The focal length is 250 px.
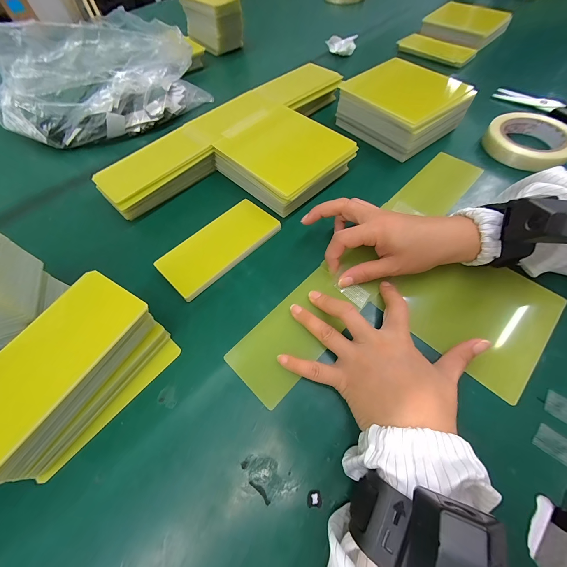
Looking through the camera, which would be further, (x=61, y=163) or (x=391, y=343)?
(x=61, y=163)

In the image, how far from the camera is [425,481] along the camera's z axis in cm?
13.9

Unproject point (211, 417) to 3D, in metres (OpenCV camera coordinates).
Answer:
(-0.063, 0.118, 0.221)

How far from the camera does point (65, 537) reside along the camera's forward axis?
0.183 m

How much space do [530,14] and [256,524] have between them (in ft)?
3.790

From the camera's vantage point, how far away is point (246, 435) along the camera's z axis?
21.3 cm

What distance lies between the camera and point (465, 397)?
0.218 metres

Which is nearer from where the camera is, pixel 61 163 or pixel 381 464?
pixel 381 464

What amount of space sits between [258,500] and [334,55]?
2.478 ft

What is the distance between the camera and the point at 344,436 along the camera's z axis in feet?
0.682

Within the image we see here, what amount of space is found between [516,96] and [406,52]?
0.245 meters

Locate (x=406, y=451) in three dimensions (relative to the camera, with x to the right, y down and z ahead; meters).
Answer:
(0.074, 0.101, 0.151)

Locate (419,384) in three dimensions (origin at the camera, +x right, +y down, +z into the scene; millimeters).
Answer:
(99, 73, 184)

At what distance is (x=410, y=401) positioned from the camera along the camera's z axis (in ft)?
0.570

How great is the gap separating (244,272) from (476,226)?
9.20 inches

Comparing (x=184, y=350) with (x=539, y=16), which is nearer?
(x=184, y=350)

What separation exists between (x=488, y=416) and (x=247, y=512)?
207 millimetres

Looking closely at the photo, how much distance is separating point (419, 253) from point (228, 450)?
24.3 cm

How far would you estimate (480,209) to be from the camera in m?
0.239

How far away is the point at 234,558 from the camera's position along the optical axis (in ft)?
0.584

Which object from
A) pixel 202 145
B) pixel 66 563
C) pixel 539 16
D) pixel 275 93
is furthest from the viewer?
pixel 539 16

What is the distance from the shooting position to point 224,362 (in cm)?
24.1

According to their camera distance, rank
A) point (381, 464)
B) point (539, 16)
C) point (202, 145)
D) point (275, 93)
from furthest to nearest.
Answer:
point (539, 16)
point (275, 93)
point (202, 145)
point (381, 464)
